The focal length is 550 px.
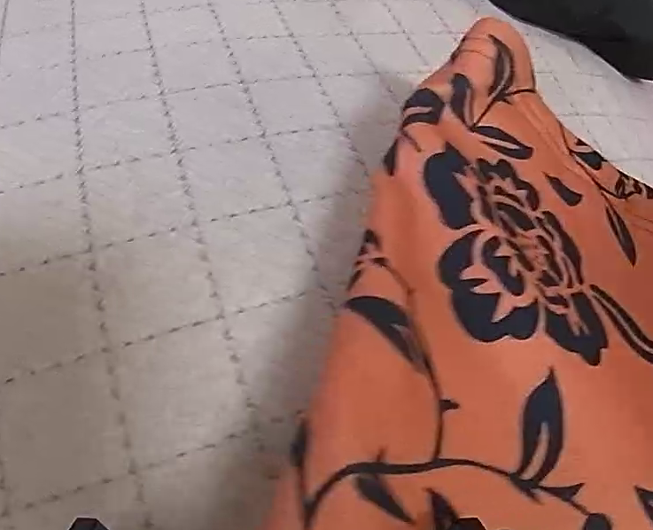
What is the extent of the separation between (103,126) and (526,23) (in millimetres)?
306

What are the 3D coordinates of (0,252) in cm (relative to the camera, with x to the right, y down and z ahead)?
(-9.6, -0.8, 14.2)

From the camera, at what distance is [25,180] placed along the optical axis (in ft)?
0.517

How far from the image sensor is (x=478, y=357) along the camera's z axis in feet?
0.485

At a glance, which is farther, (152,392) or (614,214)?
(614,214)

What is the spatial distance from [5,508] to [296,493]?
72mm

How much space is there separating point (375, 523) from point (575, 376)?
0.082 meters

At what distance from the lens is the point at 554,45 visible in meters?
0.346

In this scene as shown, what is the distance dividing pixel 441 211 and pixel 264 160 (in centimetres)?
6.3

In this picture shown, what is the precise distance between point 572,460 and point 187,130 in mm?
165

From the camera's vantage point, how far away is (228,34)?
23.2 centimetres

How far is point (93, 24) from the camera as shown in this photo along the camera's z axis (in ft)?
0.711

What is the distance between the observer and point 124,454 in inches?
4.85

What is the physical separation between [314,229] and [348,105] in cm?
7.0

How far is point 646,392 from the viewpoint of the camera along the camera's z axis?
0.155m

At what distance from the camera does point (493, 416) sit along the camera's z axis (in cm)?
14.0

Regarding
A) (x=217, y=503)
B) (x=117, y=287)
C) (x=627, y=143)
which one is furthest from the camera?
(x=627, y=143)

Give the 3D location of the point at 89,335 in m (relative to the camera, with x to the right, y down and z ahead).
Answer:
(-0.064, 0.017, 0.137)

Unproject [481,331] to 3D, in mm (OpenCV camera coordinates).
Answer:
(45, 18, 152)

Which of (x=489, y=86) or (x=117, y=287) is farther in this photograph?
(x=489, y=86)

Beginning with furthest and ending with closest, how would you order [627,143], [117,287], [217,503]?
1. [627,143]
2. [117,287]
3. [217,503]

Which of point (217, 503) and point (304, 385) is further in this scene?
point (304, 385)

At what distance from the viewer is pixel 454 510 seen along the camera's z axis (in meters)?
0.118
